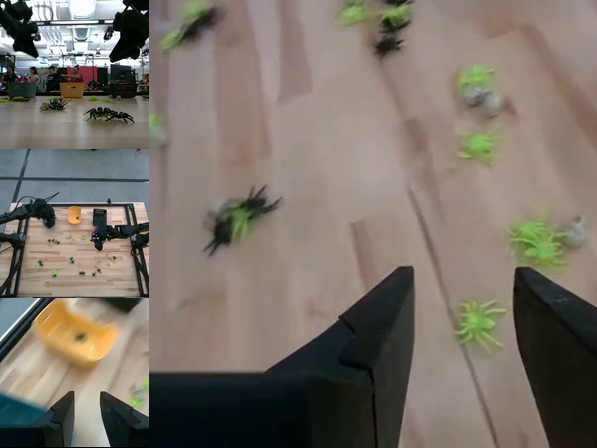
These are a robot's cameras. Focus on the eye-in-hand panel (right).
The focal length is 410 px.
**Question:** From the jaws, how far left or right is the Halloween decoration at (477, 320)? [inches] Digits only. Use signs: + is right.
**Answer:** +0.5

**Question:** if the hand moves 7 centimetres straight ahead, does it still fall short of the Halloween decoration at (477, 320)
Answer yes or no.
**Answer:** Yes

